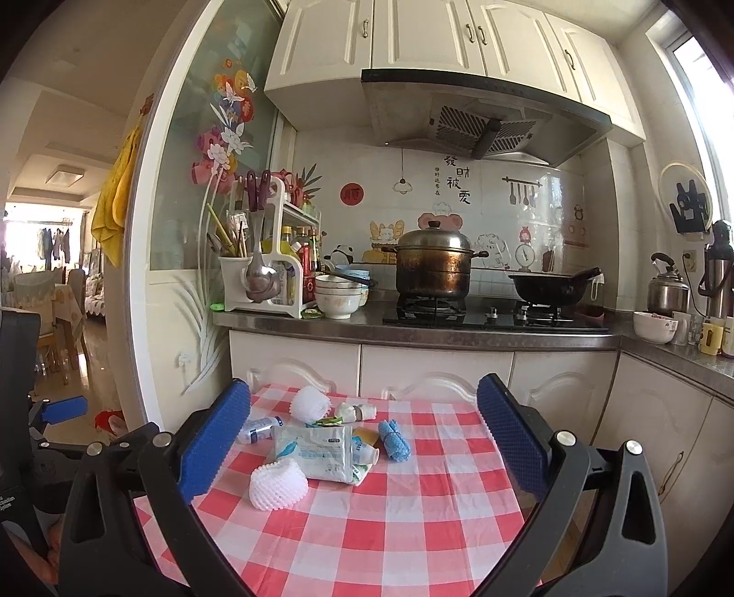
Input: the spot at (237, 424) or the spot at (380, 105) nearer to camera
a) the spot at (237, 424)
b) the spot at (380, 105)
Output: a)
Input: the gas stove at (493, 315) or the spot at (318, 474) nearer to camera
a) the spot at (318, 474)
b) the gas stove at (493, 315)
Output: a)
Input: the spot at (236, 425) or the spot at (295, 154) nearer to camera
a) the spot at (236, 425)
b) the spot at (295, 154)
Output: a)
